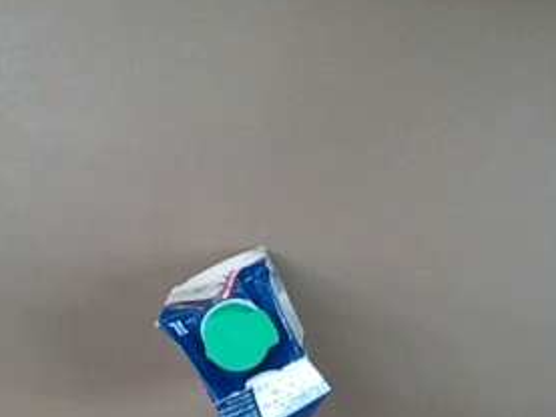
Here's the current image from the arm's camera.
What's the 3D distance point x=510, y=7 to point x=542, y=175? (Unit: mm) 119 millimeters.
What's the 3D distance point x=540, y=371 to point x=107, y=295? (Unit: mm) 321 millimeters.
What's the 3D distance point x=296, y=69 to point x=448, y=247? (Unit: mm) 167 millimeters.
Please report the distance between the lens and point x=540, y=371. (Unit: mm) 566 millimeters.
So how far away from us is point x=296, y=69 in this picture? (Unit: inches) 22.2 inches.
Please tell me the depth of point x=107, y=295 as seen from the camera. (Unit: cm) 56.0 centimeters.
